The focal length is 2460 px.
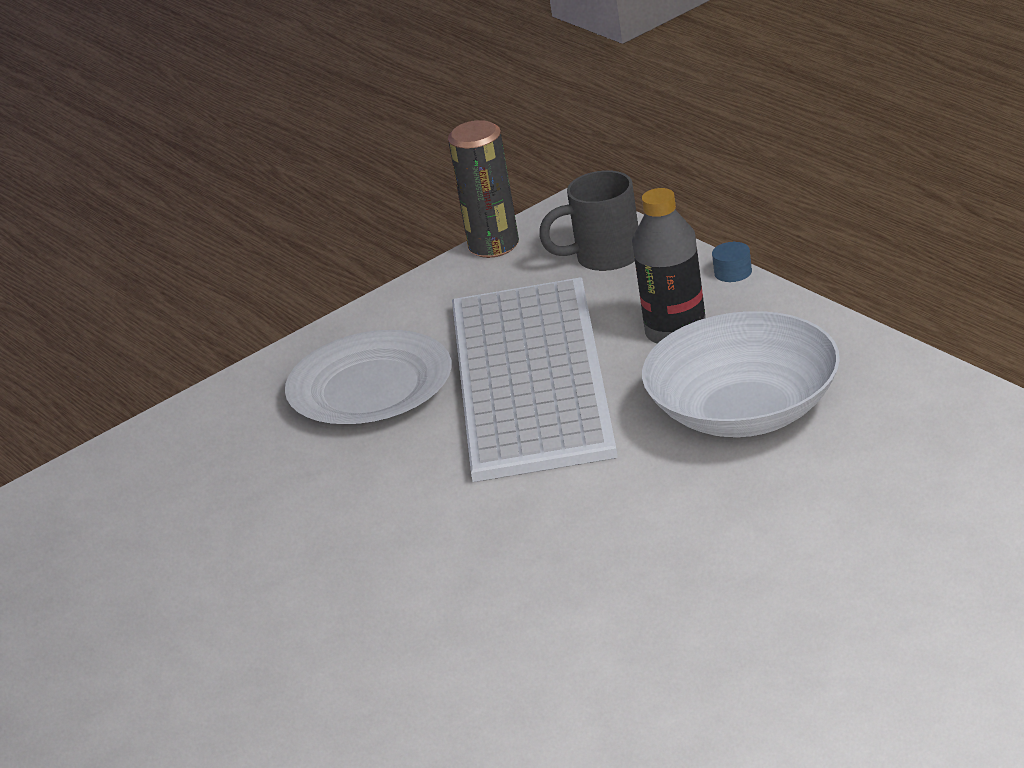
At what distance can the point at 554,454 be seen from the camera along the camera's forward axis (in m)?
2.167

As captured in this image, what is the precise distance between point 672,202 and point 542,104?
2.472m

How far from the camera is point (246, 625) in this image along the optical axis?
2.051m

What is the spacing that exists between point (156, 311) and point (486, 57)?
1.010 meters

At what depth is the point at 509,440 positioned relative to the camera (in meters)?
2.191

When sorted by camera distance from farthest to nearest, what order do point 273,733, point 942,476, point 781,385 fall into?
point 781,385 > point 942,476 > point 273,733

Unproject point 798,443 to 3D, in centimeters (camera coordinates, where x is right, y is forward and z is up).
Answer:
(25.1, 215.0, -5.2)

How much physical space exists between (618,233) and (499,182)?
13.3 cm

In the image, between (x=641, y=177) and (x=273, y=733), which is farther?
(x=641, y=177)

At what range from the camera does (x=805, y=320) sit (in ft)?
7.297

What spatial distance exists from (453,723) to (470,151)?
0.719 metres

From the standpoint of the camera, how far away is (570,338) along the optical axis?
2318 mm

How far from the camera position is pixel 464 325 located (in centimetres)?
236.6

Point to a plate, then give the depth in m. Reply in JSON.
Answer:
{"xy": [368, 376], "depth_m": 2.340}

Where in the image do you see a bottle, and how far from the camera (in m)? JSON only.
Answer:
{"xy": [666, 267], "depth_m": 2.266}

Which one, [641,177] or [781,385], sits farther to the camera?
[641,177]

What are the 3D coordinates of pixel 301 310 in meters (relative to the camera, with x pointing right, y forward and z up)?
(-0.359, 4.183, 0.125)

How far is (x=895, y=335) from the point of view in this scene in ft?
7.447

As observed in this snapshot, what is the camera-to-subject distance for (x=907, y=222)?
4126mm
